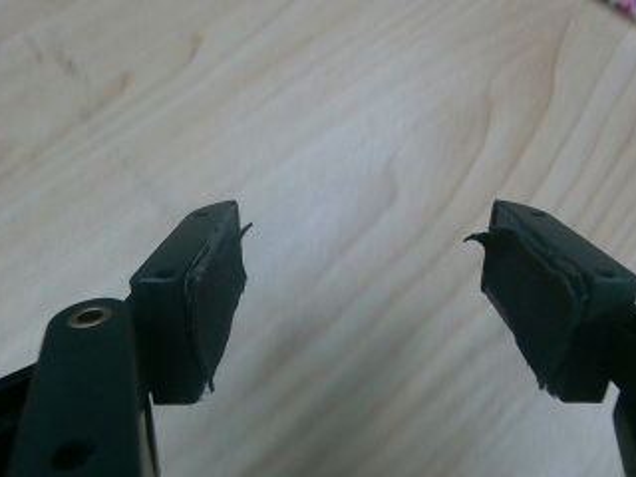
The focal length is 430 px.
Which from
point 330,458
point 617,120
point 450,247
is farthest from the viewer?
point 617,120

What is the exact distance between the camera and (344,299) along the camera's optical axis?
12.8 cm

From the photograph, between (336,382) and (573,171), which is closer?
(336,382)

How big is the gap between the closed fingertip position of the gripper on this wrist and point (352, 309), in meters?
0.019

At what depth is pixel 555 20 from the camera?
7.22 inches

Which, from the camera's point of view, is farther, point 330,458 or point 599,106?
point 599,106

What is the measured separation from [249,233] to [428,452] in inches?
3.16

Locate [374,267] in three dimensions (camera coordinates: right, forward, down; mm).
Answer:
(17, 132, 9)

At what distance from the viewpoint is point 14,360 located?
121 mm

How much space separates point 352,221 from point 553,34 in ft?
0.417

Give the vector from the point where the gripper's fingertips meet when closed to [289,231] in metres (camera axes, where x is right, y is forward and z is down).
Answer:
(-0.023, 0.024, -0.010)

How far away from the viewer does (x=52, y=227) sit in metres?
0.136

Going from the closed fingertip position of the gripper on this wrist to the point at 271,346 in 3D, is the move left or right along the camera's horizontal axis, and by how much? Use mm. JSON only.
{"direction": "left", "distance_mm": 27}

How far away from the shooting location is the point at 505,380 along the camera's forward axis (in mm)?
118

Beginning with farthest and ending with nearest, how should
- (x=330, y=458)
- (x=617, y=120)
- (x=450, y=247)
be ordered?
(x=617, y=120) > (x=450, y=247) > (x=330, y=458)

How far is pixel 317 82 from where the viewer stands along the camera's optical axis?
0.167m

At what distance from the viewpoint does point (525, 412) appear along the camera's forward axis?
115 mm

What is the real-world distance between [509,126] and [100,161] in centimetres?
14.4

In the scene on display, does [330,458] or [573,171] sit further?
[573,171]

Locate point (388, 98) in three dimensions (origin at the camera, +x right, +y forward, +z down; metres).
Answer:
(0.027, 0.164, -0.054)

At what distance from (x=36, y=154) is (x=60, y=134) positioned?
10 mm

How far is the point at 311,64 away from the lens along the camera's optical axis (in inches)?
6.76

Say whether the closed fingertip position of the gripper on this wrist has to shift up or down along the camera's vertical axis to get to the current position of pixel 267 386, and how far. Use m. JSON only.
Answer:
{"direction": "down", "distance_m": 0.033}

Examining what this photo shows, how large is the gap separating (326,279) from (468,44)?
4.75 inches

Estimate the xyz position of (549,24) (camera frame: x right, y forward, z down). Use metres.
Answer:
(0.100, 0.182, -0.093)

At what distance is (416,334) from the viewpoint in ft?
0.404

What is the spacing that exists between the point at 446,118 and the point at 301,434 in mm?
117
